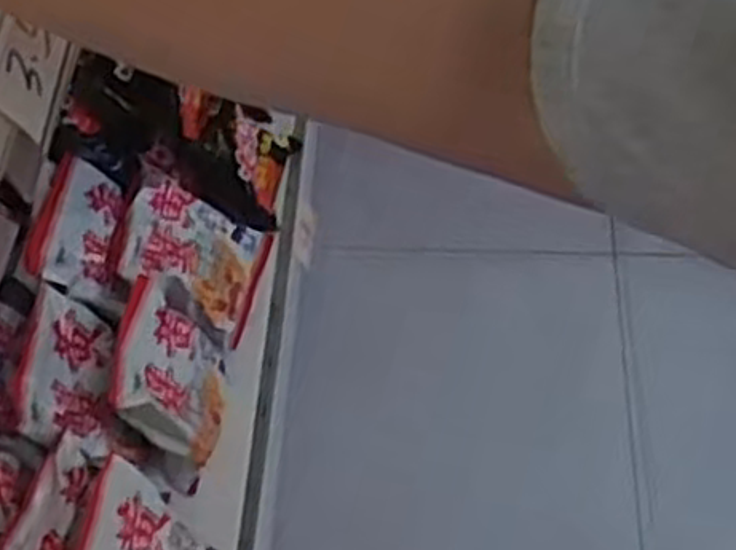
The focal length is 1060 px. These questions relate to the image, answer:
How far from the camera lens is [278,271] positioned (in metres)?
1.03

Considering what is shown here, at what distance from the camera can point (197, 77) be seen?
38.8 centimetres

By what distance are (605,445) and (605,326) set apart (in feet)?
0.40

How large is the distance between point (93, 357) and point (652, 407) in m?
0.46

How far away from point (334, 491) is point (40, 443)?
31.9 cm

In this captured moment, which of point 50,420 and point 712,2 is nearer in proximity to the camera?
point 712,2

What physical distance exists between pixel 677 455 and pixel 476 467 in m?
0.18

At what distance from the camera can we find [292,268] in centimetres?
103.7

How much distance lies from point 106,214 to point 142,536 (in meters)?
0.29

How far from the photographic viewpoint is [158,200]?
0.94 m

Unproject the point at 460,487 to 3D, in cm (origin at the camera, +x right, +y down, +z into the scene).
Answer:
(8.4, 19.2, 96.4)

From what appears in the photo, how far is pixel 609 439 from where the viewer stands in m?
0.92

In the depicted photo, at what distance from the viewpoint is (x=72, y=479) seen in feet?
2.53

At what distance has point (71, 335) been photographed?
2.758 feet

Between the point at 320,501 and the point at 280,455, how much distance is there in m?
0.06

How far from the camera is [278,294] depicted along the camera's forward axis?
103.2cm

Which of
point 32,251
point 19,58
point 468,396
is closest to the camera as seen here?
point 19,58

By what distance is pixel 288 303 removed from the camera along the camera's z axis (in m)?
1.04

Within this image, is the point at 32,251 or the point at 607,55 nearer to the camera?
the point at 607,55

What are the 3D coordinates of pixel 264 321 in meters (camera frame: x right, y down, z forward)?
(-0.098, 0.044, 1.024)

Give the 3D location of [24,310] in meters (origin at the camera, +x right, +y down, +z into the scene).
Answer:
(-0.271, 0.027, 0.869)

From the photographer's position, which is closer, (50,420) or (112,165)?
(50,420)

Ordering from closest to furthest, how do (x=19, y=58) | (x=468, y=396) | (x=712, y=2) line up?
(x=712, y=2) < (x=19, y=58) < (x=468, y=396)
